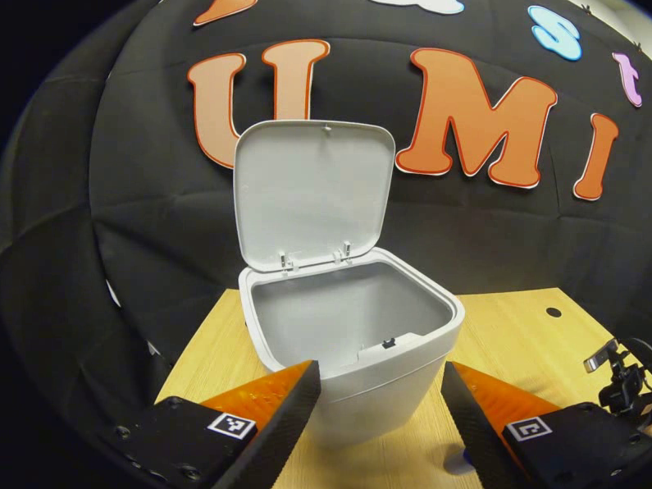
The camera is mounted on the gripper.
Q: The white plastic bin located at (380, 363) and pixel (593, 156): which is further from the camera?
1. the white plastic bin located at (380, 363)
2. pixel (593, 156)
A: 2
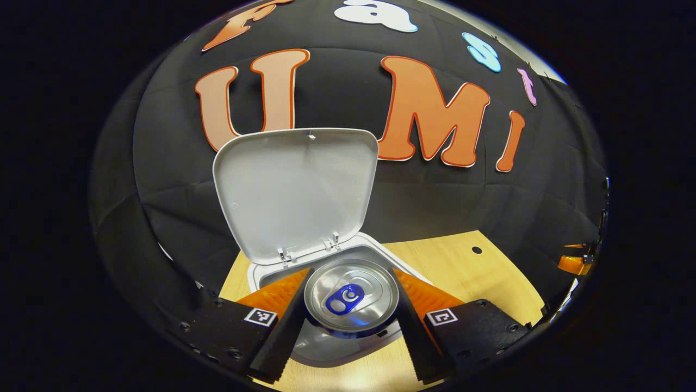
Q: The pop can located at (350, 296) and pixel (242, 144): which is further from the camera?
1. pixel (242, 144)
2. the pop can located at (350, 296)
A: 1
